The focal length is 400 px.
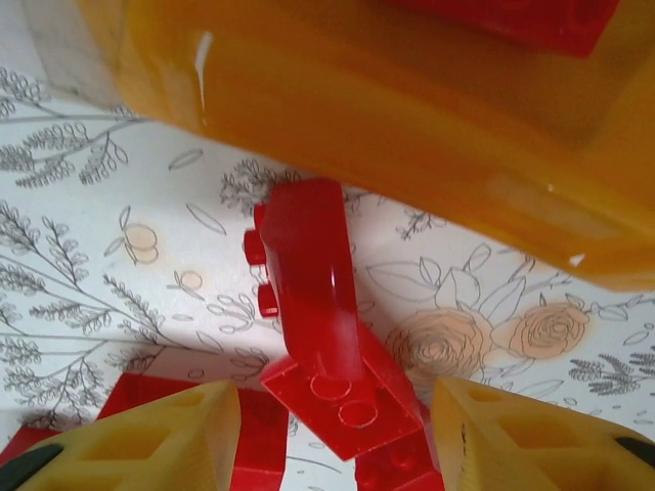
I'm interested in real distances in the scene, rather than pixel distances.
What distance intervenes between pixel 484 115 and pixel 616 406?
141 mm

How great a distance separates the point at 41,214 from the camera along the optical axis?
0.117 metres

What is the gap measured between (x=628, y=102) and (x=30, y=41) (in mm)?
153

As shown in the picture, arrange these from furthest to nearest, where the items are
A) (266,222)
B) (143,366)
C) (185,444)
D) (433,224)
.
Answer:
(143,366), (433,224), (266,222), (185,444)

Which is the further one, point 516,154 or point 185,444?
point 516,154

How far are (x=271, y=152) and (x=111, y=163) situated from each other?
0.045m

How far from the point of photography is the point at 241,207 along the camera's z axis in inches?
4.64

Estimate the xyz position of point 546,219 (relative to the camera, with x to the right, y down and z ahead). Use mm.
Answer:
(64, -8, 118)

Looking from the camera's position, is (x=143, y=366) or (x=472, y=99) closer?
(x=472, y=99)

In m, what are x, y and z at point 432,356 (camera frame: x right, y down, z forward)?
(0.038, 0.041, 0.148)

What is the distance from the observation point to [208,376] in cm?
14.9

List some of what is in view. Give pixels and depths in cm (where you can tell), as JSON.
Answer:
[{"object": "flat red brick", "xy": [353, 411], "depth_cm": 12.8}, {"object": "curved red brick", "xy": [311, 268], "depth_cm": 8.6}, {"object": "orange bin", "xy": [357, 113]}]

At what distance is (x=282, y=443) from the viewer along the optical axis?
136mm

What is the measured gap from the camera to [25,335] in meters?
0.138

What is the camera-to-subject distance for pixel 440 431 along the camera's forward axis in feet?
0.289

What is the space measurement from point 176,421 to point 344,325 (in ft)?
0.122

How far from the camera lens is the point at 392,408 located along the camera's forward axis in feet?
0.419

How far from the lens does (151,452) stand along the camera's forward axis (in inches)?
2.79
